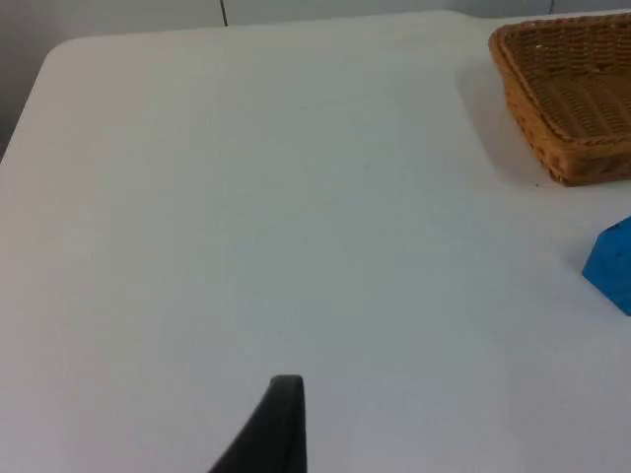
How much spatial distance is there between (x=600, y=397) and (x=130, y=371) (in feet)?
1.057

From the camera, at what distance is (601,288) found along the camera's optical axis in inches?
18.13

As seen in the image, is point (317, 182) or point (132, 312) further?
point (317, 182)

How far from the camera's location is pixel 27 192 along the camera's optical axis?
554mm

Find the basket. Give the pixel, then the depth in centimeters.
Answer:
(568,93), 59.7 centimeters

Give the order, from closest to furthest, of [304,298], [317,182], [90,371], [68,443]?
[68,443] < [90,371] < [304,298] < [317,182]

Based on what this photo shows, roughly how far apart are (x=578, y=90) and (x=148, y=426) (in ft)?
1.636

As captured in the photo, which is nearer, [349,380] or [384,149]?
[349,380]

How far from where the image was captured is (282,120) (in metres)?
0.611

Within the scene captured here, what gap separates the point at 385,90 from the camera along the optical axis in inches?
25.12

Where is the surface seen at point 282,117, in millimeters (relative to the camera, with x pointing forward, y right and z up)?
(613, -37, 131)

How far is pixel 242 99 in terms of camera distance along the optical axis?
25.05 inches

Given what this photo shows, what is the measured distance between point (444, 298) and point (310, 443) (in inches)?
6.01

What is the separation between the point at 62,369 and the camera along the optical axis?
1.417 feet

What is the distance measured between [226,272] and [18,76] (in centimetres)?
46.4

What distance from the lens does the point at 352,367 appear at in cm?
42.7

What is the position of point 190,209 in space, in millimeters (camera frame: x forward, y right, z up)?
(533, -113, 33)

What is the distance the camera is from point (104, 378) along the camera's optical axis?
0.426 meters
